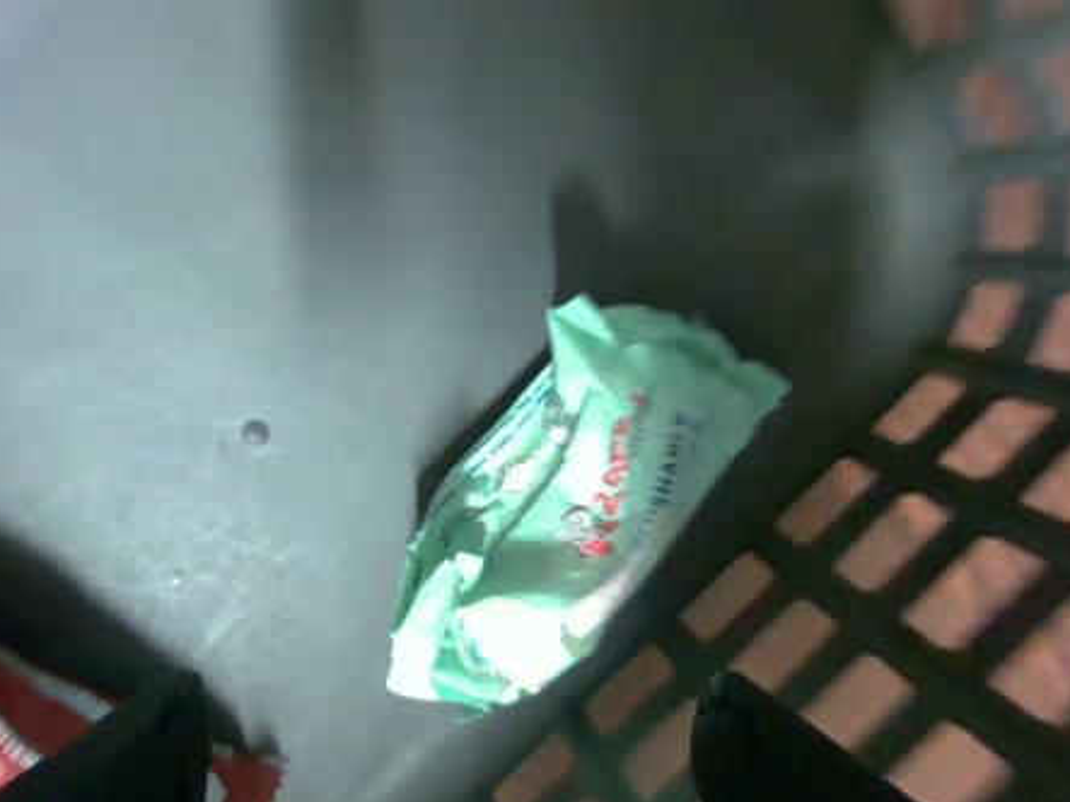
Q: Roughly how long would you say the green packet is?
Options: 19.6 cm | 11.1 cm
A: 11.1 cm
